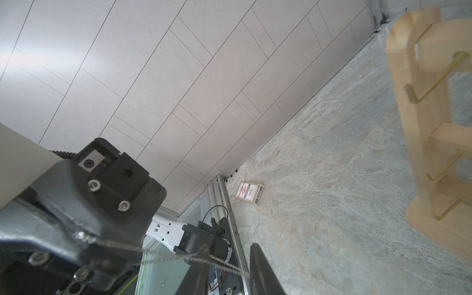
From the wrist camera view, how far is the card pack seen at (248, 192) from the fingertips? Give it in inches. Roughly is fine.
Around 17 in.
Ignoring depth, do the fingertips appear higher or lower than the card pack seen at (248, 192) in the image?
Lower.
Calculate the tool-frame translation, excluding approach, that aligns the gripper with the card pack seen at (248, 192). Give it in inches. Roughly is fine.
Right 2 in / down 10 in.
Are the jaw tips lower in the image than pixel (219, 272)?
No.
